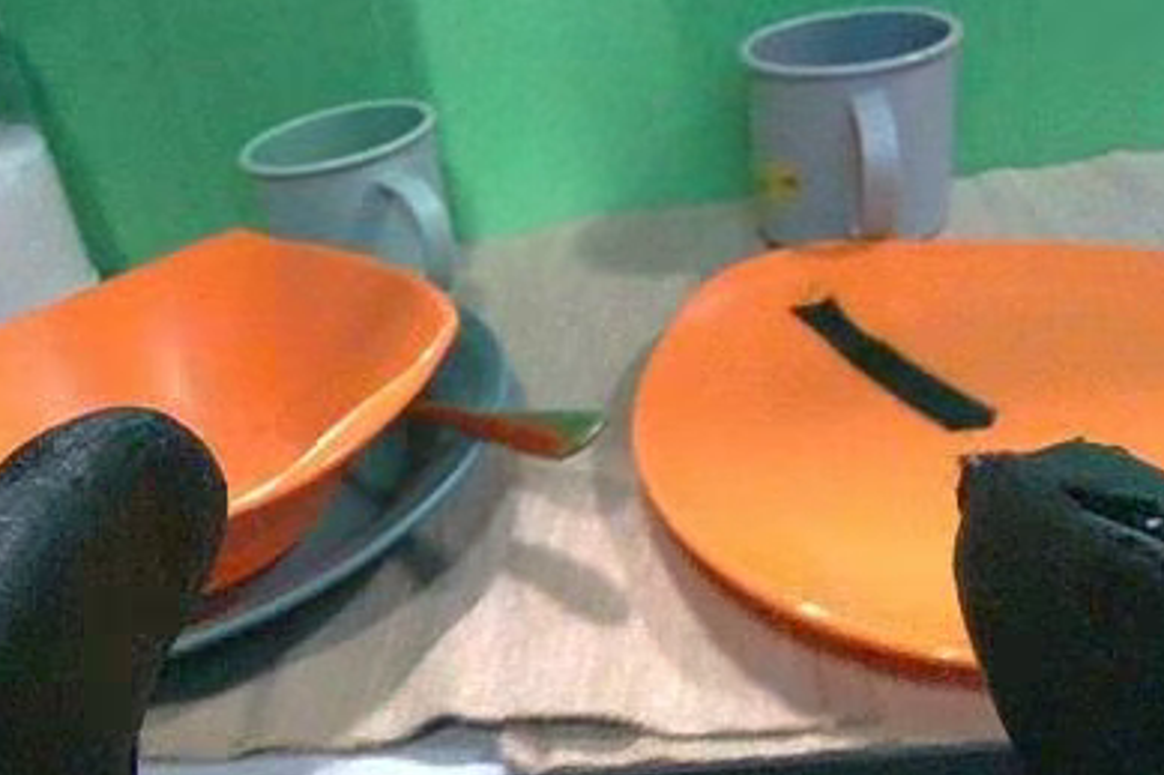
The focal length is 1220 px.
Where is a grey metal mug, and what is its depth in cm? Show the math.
Position in the image: (857, 88)
Endpoints: (754, 131), (957, 118)
Size in the image = √((957 − 754)² + (131 − 118)²) = 203 px
Physical size ≈ 7.8 cm
Depth = focal length × physical size ÷ size in the image = 1220 × 7.8 ÷ 203 = 46.9 cm
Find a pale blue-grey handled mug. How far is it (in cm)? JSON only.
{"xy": [351, 172], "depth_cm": 46.7}
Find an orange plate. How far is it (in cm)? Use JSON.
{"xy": [749, 396], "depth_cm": 39.5}
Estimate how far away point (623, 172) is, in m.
0.56
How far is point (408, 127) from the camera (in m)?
0.52
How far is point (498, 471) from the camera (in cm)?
39.2
